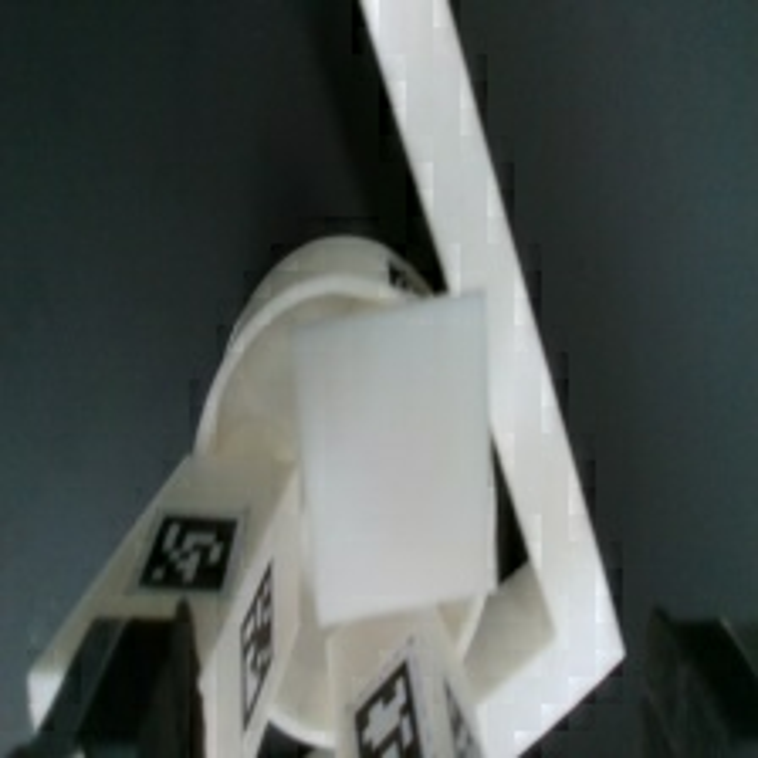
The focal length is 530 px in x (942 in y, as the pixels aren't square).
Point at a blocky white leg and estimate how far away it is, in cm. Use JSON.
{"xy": [380, 475], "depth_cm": 9.6}
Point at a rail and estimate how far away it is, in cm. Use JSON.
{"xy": [458, 170], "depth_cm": 15.6}
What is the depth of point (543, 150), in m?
0.187
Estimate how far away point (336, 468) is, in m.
0.096
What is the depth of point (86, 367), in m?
0.191
